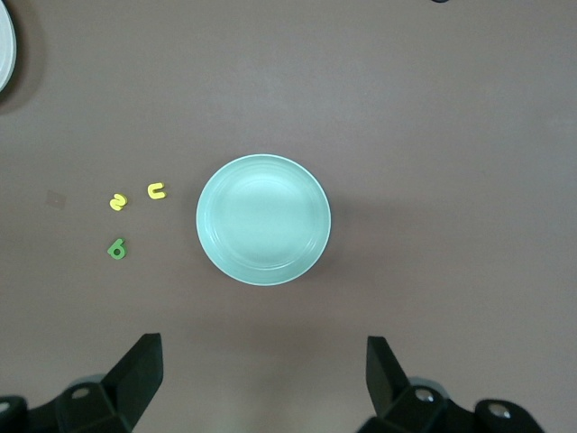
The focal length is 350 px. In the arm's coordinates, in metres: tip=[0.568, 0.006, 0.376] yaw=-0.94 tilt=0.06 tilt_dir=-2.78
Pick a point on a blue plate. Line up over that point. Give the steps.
Blue plate: pixel (263, 211)
Spot straight below the gripper: (285, 213)
Gap right in the picture ≈ -0.032 m
Gap up in the picture ≈ 0.004 m
Picture right, in the arm's axes = (cos(yaw), sin(yaw)) = (cos(-0.94), sin(-0.94)) = (0.590, -0.808)
Picture up, in the arm's axes = (-sin(yaw), cos(yaw)) = (0.808, 0.590)
Move = gap right * picture right + gap up * picture up = -0.032 * (0.590, -0.808) + 0.004 * (0.808, 0.590) = (-0.016, 0.028) m
Target = tip + move = (0.568, 0.006) + (-0.016, 0.028) = (0.552, 0.034) m
Length of the move = sqrt((-0.016)^2 + 0.028^2) = 0.032 m
Lined up to begin with (within 0.02 m)? 0.032 >= 0.02, so no
